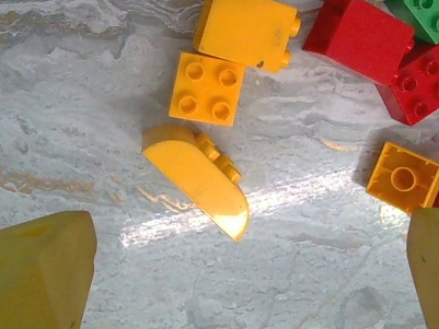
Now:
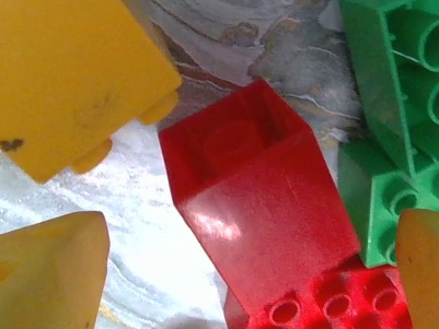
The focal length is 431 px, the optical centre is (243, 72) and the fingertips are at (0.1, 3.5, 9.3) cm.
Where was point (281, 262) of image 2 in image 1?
[382, 55]
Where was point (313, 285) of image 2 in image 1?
[415, 65]
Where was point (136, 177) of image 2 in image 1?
[306, 74]
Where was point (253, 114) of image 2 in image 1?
[332, 11]
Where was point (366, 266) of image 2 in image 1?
[435, 43]
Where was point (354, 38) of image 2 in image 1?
out of view
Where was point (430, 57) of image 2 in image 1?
out of view
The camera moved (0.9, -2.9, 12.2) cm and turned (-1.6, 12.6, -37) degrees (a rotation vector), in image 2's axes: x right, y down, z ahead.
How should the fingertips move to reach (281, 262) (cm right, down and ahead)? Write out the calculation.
Match in image 1: (382, 55)
Lens distortion: small
Corrected for the turn = (382, 55) rotated by (1.6, -12.6, 37) degrees = (276, 99)
Parallax in y = 99 - 262 = -163 px
Pixels from centre = 99 - 72 = 27 px
Depth = (focal length * move down - pixels from centre * move ahead) / parallax = (431 * (-2.9) - 27 * 12.2) / (-163) = (-1249.9 - 329.4) / (-163) = -1579.3 / (-163) = 9.7 cm
Right of the camera = (x - centre x) * depth / focal length = (281 - 243) * 9.7 / 431 = 0.9 cm
Down from the camera = (y - centre y) * depth / focal length = (262 - 72) * 9.7 / 431 = 4.3 cm
From the fingertips = (right, down, depth) - fingertips = (0.9, 4.3, 9.7) - (0.1, 3.5, 9.3) = (0.8, 0.8, 0.4) cm
Would the fingertips close on that exact spot? yes
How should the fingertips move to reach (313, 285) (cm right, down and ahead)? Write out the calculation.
Match in image 1: (415, 65)
Lens distortion: small
Corrected for the turn = (415, 65) rotated by (1.6, -12.6, 37) degrees = (294, 125)
Parallax in y = 125 - 285 = -160 px
Pixels from centre = 125 - 72 = 53 px
Depth = (focal length * move down - pixels from centre * move ahead) / parallax = (431 * (-2.9) - 53 * 12.2) / (-160) = (-1249.9 - 646.6) / (-160) = -1896.5 / (-160) = 11.9 cm
Right of the camera = (x - centre x) * depth / focal length = (313 - 243) * 11.9 / 431 = 1.9 cm
Down from the camera = (y - centre y) * depth / focal length = (285 - 72) * 11.9 / 431 = 5.9 cm
From the fingertips = (right, down, depth) - fingertips = (1.9, 5.9, 11.9) - (0.1, 3.5, 9.3) = (1.8, 2.4, 2.6) cm
Would the fingertips close on that exact spot? no
